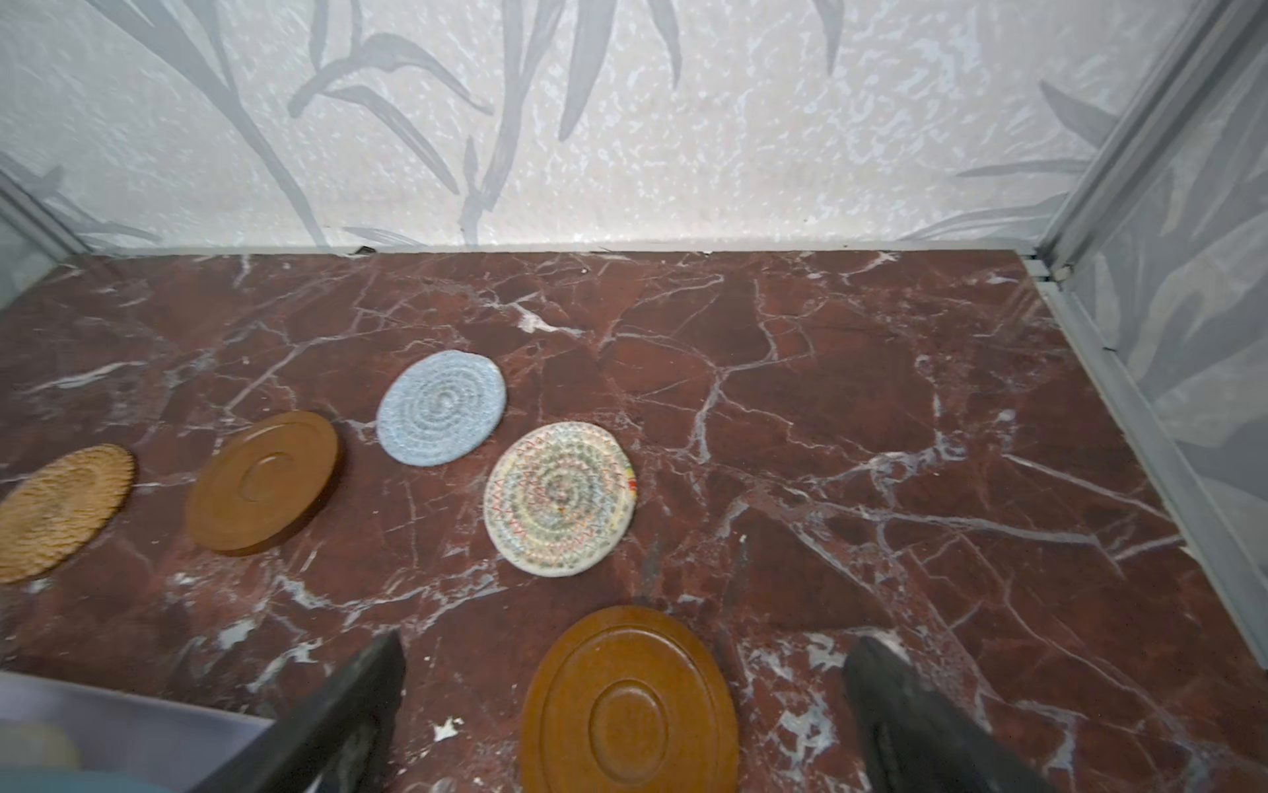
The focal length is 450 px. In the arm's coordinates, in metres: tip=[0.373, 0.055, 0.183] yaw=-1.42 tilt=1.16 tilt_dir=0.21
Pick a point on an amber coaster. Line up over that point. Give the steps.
Amber coaster: at (627, 706)
Spot straight below the gripper: (653, 732)
Error right in the image ~ -0.012 m
Error up in the image ~ 0.011 m
Image right, in the arm's axes = (cos(yaw), sin(yaw)) = (cos(-1.42), sin(-1.42)) = (0.150, -0.989)
Image up, in the arm's axes = (-sin(yaw), cos(yaw)) = (0.989, 0.150)
Move = error right * image right + error up * image up = -0.012 * (0.150, -0.989) + 0.011 * (0.989, 0.150) = (0.009, 0.014) m
Target = tip + move = (0.373, 0.055) + (0.009, 0.014) = (0.382, 0.069) m
Distance to move = sqrt(0.009**2 + 0.014**2) = 0.017 m
Lined up already (within 0.02 m)? 0.017 < 0.02, so yes
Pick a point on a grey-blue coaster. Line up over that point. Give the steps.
Grey-blue coaster: at (442, 406)
Spot straight below the gripper: (653, 732)
Error right in the image ~ -0.159 m
Error up in the image ~ 0.207 m
Image right, in the arm's axes = (cos(yaw), sin(yaw)) = (cos(-1.42), sin(-1.42)) = (0.150, -0.989)
Image up, in the arm's axes = (-sin(yaw), cos(yaw)) = (0.989, 0.150)
Move = error right * image right + error up * image up = -0.159 * (0.150, -0.989) + 0.207 * (0.989, 0.150) = (0.181, 0.188) m
Target = tip + move = (0.373, 0.055) + (0.181, 0.188) = (0.554, 0.243) m
Distance to move = sqrt(0.181**2 + 0.188**2) = 0.261 m
Lined up already (within 0.02 m)? 0.261 >= 0.02, so no
